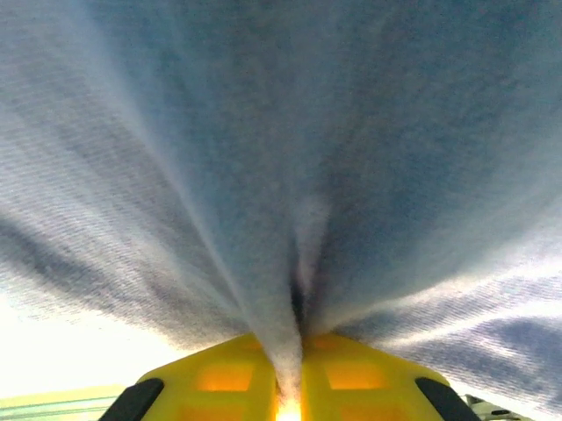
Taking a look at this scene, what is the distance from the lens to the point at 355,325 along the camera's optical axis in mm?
90

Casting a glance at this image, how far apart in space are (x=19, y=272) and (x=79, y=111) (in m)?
0.045

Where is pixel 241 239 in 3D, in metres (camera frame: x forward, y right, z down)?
(0.069, -0.008, 0.005)

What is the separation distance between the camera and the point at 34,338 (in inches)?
4.09

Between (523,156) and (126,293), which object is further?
(126,293)

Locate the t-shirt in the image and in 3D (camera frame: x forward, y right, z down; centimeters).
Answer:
(263,158), at (6.3, -0.3, -1.0)

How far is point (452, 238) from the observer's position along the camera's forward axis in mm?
75

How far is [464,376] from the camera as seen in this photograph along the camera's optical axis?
100 mm

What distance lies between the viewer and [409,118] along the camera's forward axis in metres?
0.063

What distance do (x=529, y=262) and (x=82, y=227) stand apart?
0.105 m

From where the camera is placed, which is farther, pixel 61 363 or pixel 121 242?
pixel 61 363

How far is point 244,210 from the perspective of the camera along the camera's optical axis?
0.067 m

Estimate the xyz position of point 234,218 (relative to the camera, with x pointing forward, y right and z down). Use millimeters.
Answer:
(67, -9, 1)

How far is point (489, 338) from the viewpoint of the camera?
0.098m

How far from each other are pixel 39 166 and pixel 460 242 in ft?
0.298

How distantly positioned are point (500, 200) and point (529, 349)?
5.4 cm

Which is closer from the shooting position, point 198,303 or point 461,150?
point 461,150

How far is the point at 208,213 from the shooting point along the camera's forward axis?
69 millimetres
